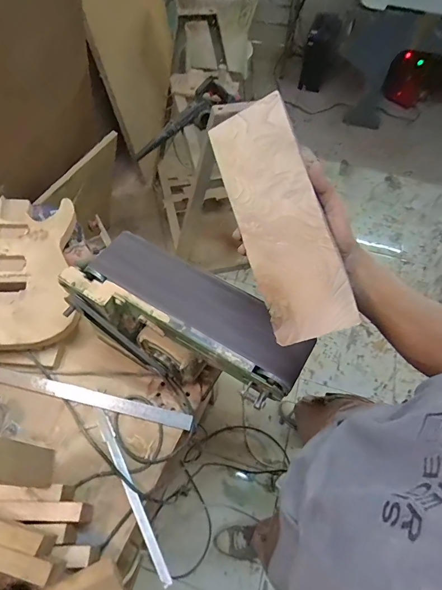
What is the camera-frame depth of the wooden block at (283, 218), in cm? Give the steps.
Edges: (241, 109), (322, 336)
Actual span parallel to the image plane ≈ 29.5 cm
Apparent span = sqrt((322 - 241)^2 + (336 - 109)^2) = 241 px
Focal length ≈ 350 px
Distance = focal length * actual span / apparent span = 350 * 29.5 / 241 = 42.8 cm
